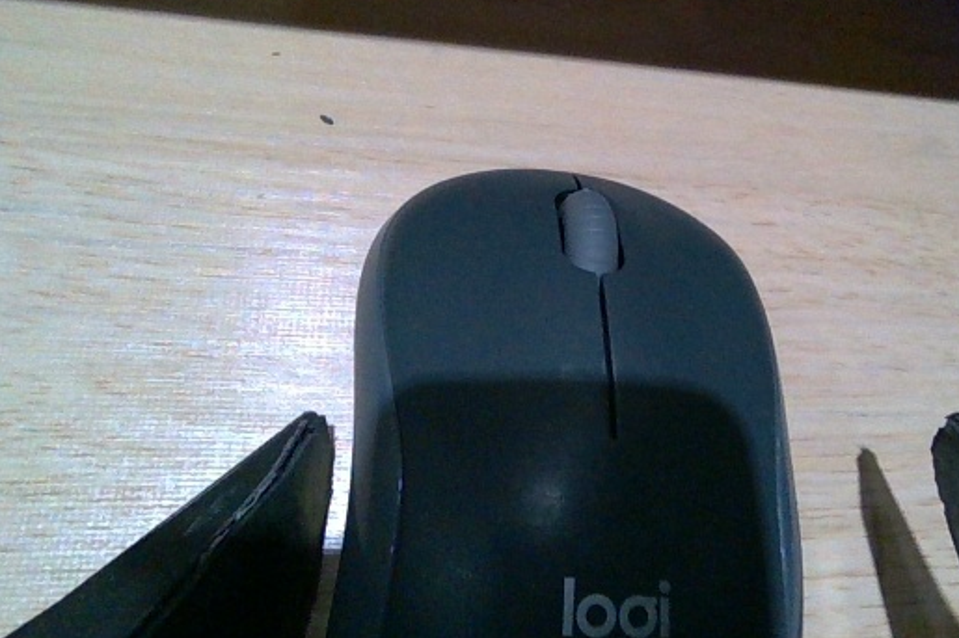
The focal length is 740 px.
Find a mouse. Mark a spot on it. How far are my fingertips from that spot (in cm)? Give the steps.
Where the fingertips would meet: at (623, 445), depth ≈ 10.0 cm
Mouse: at (574, 531), depth ≈ 8.0 cm
Ahead = object depth - fingertip depth = 8.0 - 10.0 = -2.0 cm
Right of the fingertips ≈ -0.7 cm
Down from the fingertips ≈ 0.5 cm
Straight-line distance = √(ahead² + right² + down²) = √((-2.0)² + (-0.7)² + 0.5²) = 2.2 cm
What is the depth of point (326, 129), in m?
0.128
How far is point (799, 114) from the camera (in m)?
0.152
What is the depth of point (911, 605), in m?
0.115
